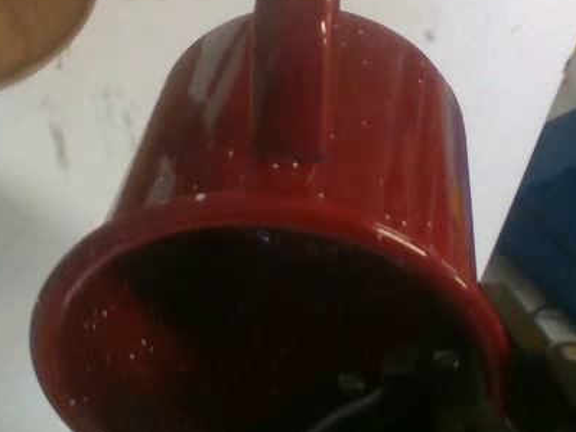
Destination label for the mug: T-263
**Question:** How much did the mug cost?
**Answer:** Can't tell from the photo.

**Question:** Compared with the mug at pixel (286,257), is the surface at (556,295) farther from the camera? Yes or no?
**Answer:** Yes.

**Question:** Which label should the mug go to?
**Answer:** The mug should go to T-263.

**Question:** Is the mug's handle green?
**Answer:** No, the handle is red.

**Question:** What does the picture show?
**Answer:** A close-up of a shiny red mug tipped toward the camera on a white surface, with dark gripper parts at the lower right.

